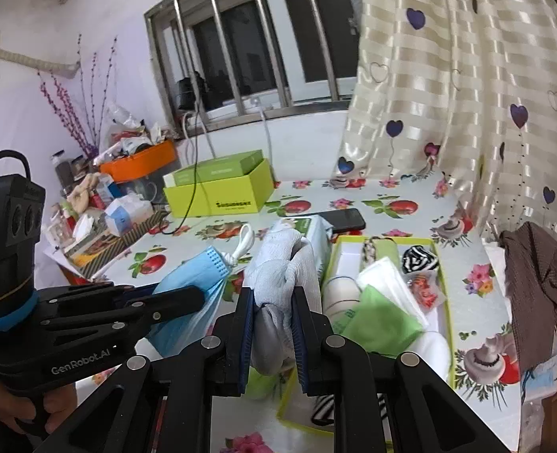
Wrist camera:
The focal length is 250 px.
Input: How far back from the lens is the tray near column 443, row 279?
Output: 248 mm.
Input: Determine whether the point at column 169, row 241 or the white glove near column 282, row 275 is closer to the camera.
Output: The white glove near column 282, row 275.
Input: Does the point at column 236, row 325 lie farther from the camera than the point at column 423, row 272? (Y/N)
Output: N.
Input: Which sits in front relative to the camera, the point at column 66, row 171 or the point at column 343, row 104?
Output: The point at column 343, row 104.
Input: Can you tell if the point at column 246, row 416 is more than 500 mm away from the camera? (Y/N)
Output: N.
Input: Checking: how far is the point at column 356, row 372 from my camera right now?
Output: 62 mm.
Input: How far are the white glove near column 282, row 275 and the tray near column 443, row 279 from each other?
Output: 245 mm.
